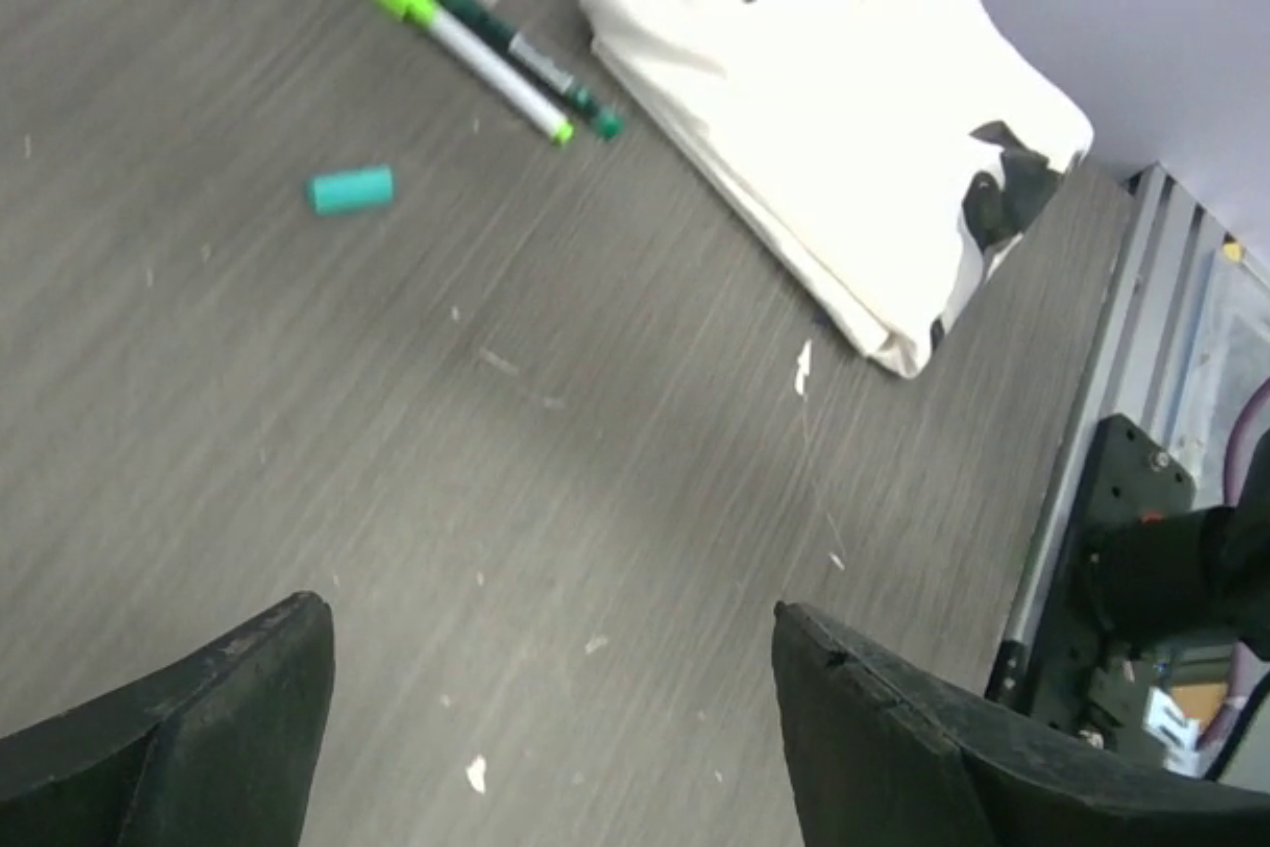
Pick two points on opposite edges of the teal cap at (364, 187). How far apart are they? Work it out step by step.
True size ~ 3.1 cm
Endpoints: (311, 197), (394, 183)
Apparent size = sqrt((394 - 311)**2 + (197 - 183)**2) = 84 px
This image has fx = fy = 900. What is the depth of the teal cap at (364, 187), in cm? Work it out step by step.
Depth = focal length * true size / apparent size = 900 * 3.1 / 84 = 33.2 cm
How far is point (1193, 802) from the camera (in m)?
0.06
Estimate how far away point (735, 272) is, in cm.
41.0
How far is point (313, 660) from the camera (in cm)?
13.7
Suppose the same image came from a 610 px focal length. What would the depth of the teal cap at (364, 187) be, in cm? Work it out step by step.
Depth = focal length * true size / apparent size = 610 * 3.1 / 84 = 22.5 cm
